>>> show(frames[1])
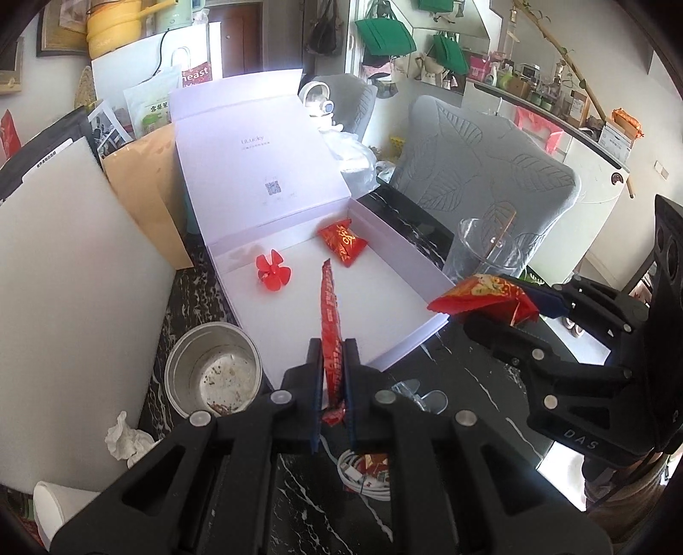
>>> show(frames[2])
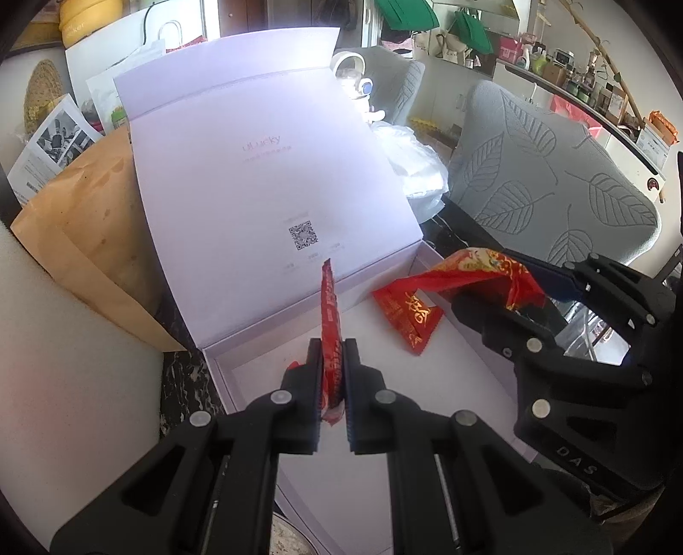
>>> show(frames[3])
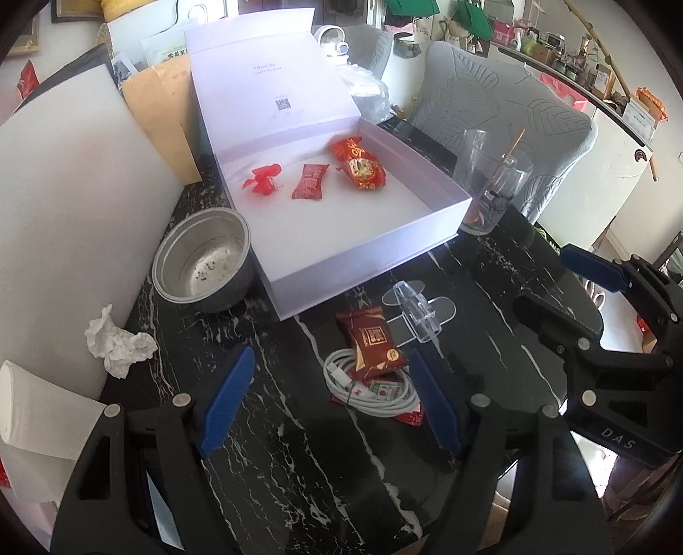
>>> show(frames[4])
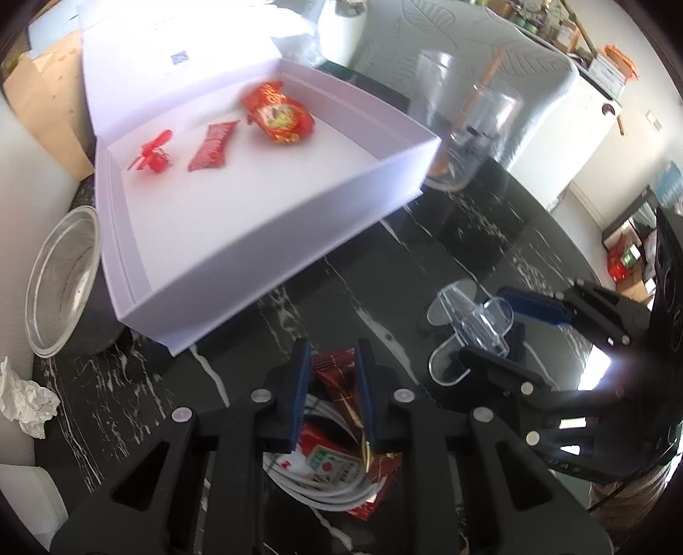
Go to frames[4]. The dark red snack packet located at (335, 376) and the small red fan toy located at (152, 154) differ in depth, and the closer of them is the dark red snack packet.
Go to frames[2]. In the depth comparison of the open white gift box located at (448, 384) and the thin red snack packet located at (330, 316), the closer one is the thin red snack packet.
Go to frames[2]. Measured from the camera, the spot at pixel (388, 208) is 0.23 m away.
